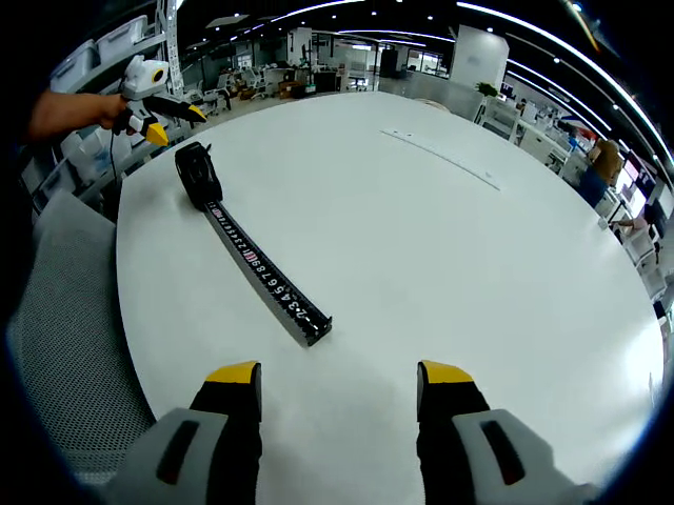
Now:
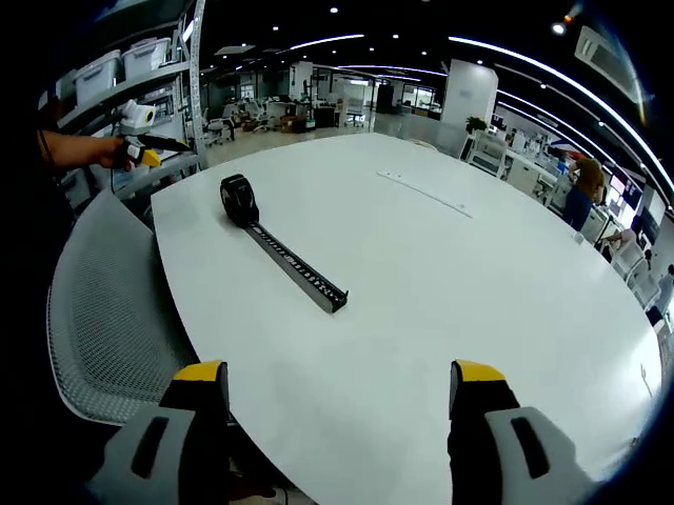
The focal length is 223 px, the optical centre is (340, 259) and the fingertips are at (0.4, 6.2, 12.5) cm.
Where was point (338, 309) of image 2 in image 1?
[317, 341]
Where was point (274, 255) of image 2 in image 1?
[232, 250]
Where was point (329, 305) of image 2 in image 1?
[303, 337]
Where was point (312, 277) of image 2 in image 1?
[279, 287]
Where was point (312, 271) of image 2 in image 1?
[281, 278]
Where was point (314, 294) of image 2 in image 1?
[283, 317]
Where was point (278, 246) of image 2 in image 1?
[239, 236]
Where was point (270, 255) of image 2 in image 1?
[228, 248]
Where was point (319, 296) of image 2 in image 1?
[290, 321]
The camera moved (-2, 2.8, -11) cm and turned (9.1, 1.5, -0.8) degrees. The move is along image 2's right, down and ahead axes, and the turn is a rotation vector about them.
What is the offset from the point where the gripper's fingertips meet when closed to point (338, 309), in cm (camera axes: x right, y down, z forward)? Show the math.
Same point in image 1: (317, 341)
Lens distortion: small
Corrected for the turn = (317, 341) rotated by (-9.1, -1.5, 0.8) degrees = (308, 384)
Disparity in y = 384 - 309 = 75 px
Pixels from centre = 384 - 259 = 125 px
Depth = (focal length * move down - pixels from centre * move ahead) / disparity = (223 * 2.8 - 125 * (-11)) / 75 = (624.4 - (-1375)) / 75 = 1999.4 / 75 = 26.7 cm
Right of the camera = (x - centre x) * depth / focal length = (338 - 340) * 26.7 / 223 = -0.2 cm
Down from the camera = (y - centre y) * depth / focal length = (309 - 259) * 26.7 / 223 = 6.0 cm
From the fingertips = (right, down, depth) - fingertips = (-0.2, 6.0, 26.7) - (0.4, 6.2, 12.5) = (-0.6, -0.2, 14.2) cm
Between the fingers? no
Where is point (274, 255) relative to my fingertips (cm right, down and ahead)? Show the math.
Same point in image 1: (232, 250)
Lens distortion: too large to triangulate
Depth by eye ≈ 31.9 cm
Right of the camera ≈ -9.8 cm
Down from the camera ≈ -0.7 cm
From the fingertips = (right, down, depth) - fingertips = (-9.8, -0.7, 31.9) - (0.4, 6.2, 12.5) = (-10.2, -6.9, 19.4) cm
Between the fingers? no
